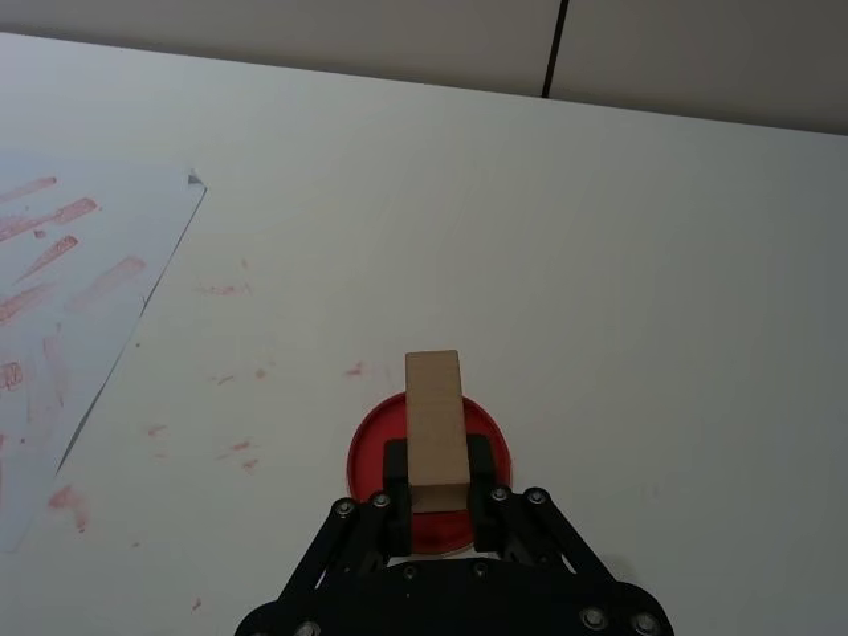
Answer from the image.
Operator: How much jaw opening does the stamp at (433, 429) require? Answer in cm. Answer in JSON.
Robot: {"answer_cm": 1.8}
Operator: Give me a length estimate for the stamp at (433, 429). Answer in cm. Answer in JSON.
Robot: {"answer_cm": 5.0}
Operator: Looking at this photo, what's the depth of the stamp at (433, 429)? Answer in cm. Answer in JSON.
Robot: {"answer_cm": 16.2}
